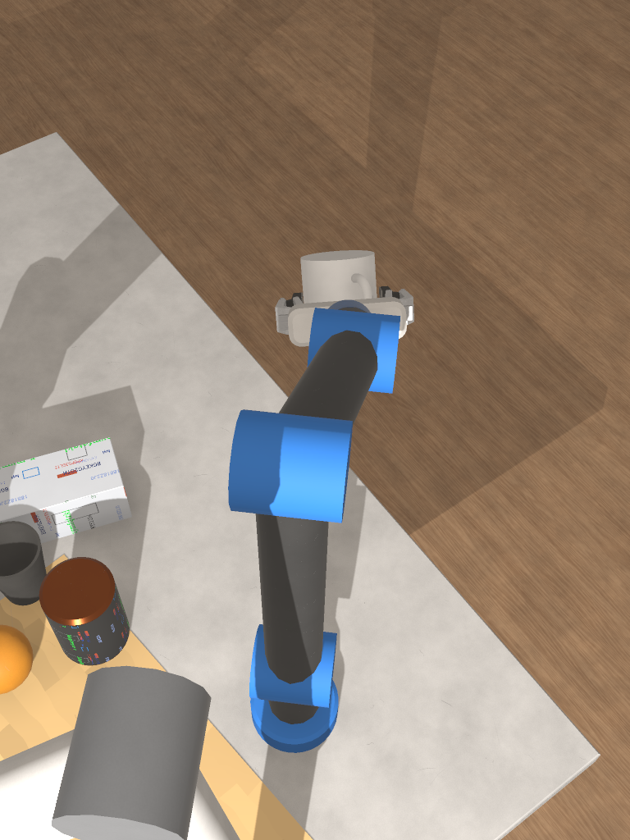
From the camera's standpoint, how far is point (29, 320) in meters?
1.322

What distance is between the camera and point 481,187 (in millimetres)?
2562

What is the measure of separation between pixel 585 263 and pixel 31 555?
172.0 cm

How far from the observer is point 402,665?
1048mm

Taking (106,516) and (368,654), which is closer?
(368,654)

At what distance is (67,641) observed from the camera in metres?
0.994

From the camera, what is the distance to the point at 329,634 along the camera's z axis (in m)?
0.916

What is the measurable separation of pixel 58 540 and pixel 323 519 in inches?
22.71

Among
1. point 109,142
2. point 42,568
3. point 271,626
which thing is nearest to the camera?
point 271,626

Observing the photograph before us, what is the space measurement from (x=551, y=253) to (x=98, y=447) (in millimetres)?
1602

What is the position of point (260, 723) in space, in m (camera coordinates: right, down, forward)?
(-0.054, 0.299, 0.977)

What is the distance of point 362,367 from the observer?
0.773 metres

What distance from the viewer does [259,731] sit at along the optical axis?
987 mm

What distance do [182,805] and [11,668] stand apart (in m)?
0.630

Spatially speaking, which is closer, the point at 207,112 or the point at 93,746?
the point at 93,746

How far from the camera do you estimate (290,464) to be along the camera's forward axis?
618 mm

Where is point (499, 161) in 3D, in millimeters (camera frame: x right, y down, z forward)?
(487, -684, 2622)
